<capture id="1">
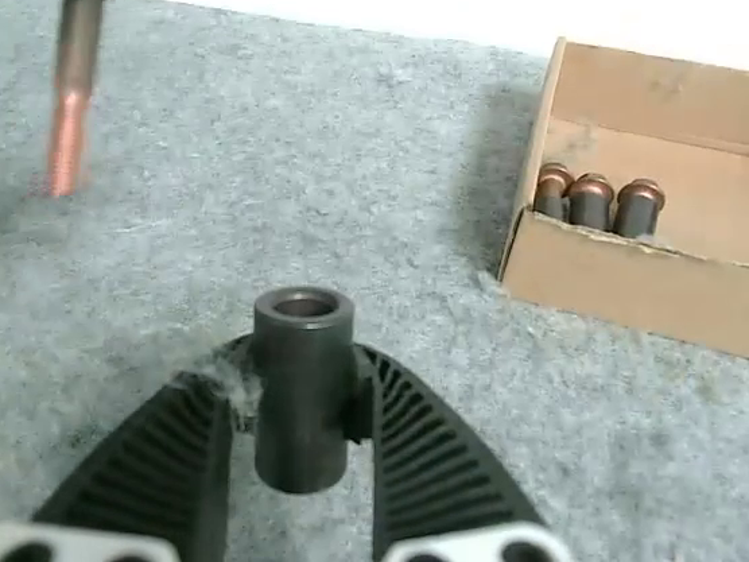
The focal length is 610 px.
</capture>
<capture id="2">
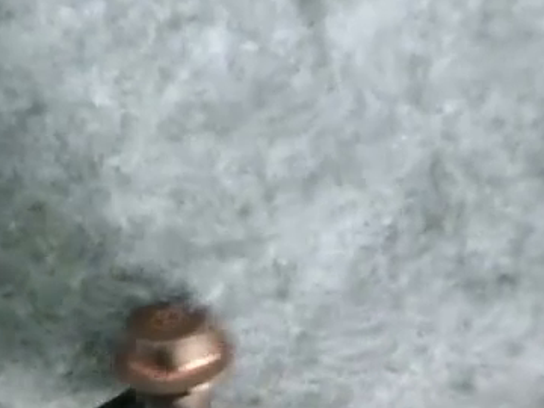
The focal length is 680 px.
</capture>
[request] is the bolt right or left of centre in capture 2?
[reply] left
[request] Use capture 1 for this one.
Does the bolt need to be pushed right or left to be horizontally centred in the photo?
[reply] right
